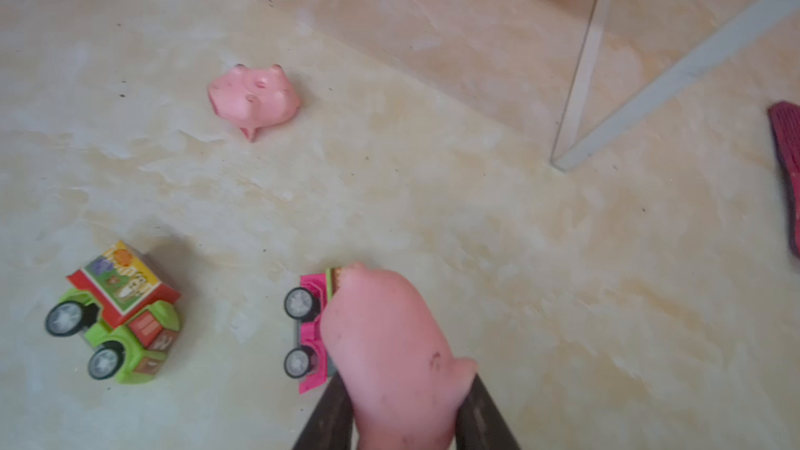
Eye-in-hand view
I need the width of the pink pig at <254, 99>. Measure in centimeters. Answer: approximately 4.2 centimeters
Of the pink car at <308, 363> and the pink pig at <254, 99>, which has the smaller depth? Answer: the pink car
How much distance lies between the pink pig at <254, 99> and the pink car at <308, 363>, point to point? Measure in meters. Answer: approximately 0.127 meters
